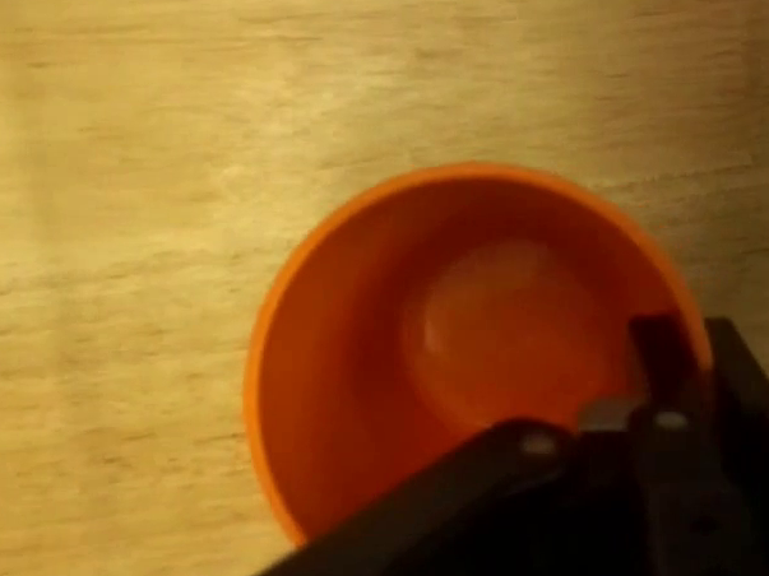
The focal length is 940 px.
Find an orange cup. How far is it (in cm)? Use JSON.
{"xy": [480, 330], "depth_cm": 21.5}
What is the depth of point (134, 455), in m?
0.238
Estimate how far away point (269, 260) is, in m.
0.234
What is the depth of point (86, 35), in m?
0.229
